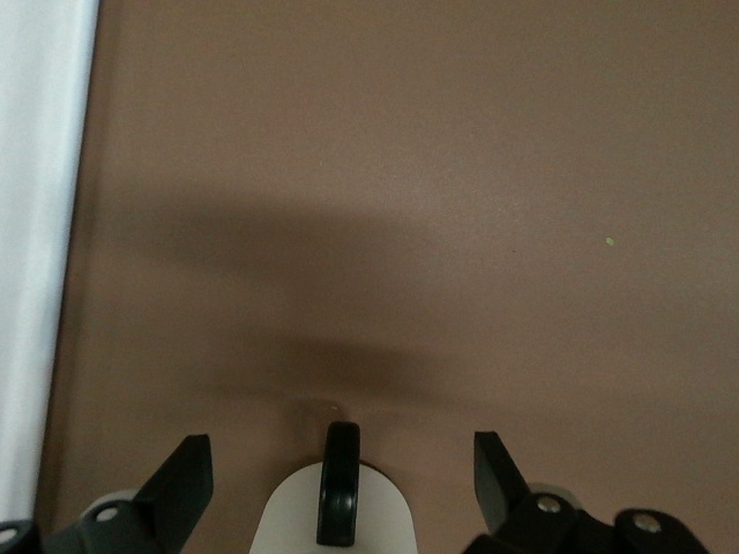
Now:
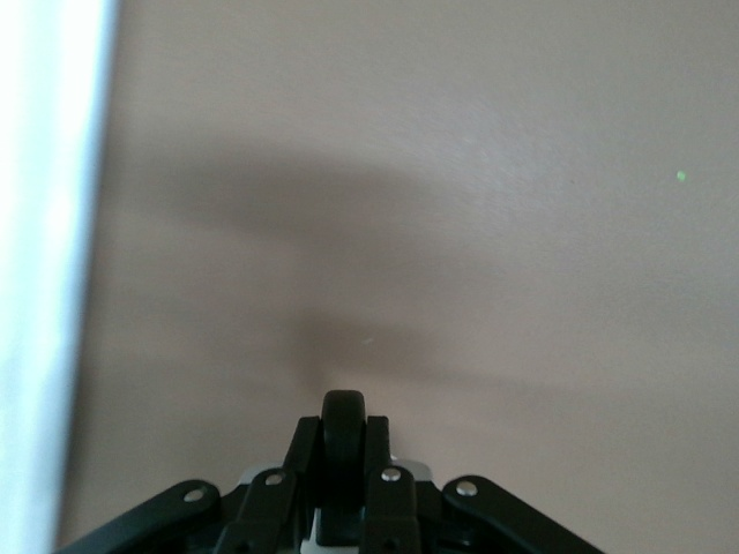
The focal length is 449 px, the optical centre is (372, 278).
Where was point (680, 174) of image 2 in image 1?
[609, 240]
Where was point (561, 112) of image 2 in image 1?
[498, 190]
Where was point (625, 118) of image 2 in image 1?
[554, 193]
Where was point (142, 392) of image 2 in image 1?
[121, 464]
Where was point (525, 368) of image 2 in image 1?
[485, 421]
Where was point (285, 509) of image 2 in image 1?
on the gripper
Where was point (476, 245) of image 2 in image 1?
[431, 310]
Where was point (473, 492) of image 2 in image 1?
on the gripper
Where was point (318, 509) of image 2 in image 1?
moved
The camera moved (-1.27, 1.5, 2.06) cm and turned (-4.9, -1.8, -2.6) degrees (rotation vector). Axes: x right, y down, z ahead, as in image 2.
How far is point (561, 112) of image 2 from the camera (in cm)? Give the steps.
In image 1: (498, 190)
Lens distortion: small
Corrected for the turn = (498, 190) rotated by (4.9, 1.8, 2.6) degrees = (521, 155)
Disparity in y = 155 - 112 = 43 px
Pixels from centre = 155 - 278 = -123 px
Depth = (focal length × move down - pixels from centre × move ahead) / disparity = (449 × 1.5 - (-123) × 2.06) / 43 = (673.5 - (-253.38)) / 43 = 926.88 / 43 = 21.6 cm
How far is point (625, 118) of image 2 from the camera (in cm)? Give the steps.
In image 1: (554, 193)
Lens distortion: small
Corrected for the turn = (554, 193) rotated by (4.9, 1.8, 2.6) degrees = (579, 160)
Disparity in x = 579 - 625 = -46 px
Pixels from centre = 579 - 372 = 207 px
Depth = (focal length × move right - pixels from centre × move ahead) / disparity = (449 × (-1.27) - 207 × 2.06) / (-46) = (-570.23 - 426.42) / (-46) = -996.65 / (-46) = 21.7 cm
